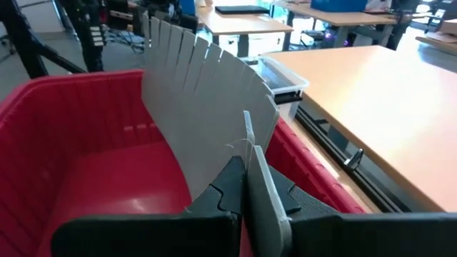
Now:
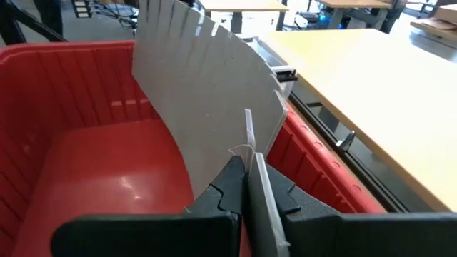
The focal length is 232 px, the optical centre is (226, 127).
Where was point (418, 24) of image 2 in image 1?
[424, 39]
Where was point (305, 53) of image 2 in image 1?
[311, 72]
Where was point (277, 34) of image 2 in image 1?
[282, 55]
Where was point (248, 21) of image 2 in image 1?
[255, 41]
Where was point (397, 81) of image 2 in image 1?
[404, 96]
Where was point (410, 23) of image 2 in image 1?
[416, 37]
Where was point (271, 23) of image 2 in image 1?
[278, 42]
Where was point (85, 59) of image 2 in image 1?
[99, 89]
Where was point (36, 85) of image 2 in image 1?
[55, 114]
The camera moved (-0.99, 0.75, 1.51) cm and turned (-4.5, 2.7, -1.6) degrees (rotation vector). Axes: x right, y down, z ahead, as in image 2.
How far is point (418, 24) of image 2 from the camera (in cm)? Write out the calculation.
In image 1: (424, 39)
Lens distortion: small
Corrected for the turn = (424, 39) rotated by (4.5, -2.7, 1.6) degrees = (414, 27)
Shift in x = 414 − 418 = -4 px, too small to triangulate
Estimated depth ≈ 145.4 cm
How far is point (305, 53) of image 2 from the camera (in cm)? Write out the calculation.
In image 1: (311, 72)
Lens distortion: small
Corrected for the turn = (311, 72) rotated by (4.5, -2.7, 1.6) degrees = (302, 56)
Shift in x = 302 − 305 = -3 px, too small to triangulate
Estimated depth ≈ 93.6 cm
